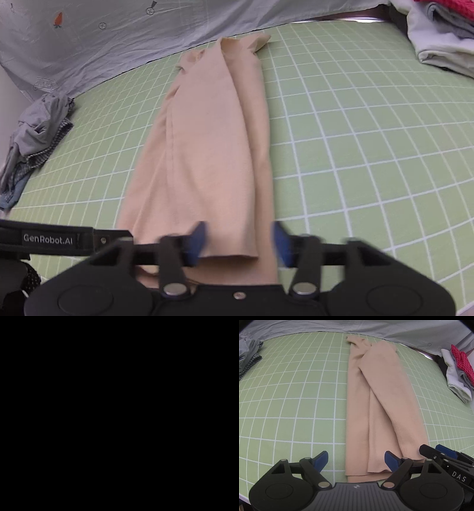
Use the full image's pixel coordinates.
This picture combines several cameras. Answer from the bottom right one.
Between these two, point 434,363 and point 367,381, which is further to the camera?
point 434,363

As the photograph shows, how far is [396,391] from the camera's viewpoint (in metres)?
0.232

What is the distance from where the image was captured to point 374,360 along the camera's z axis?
0.254m

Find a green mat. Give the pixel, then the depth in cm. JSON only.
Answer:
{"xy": [298, 393], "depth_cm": 20.5}

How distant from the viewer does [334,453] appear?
177 millimetres

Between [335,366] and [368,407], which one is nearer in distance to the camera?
[368,407]

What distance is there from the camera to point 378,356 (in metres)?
0.258

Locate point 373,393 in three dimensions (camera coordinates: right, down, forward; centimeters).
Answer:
(3.5, -6.8, 21.6)

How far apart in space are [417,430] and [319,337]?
19.30 inches

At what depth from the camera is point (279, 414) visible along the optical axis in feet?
0.590

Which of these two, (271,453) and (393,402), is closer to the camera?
(271,453)

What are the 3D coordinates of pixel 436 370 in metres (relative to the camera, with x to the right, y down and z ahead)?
(0.447, -0.312, 0.429)

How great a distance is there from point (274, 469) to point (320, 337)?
1.609 ft

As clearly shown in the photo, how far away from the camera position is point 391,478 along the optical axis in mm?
66

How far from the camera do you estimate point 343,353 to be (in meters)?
0.290

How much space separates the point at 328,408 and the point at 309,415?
4.0cm

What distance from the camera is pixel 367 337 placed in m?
0.385

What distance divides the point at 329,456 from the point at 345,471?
0.036m
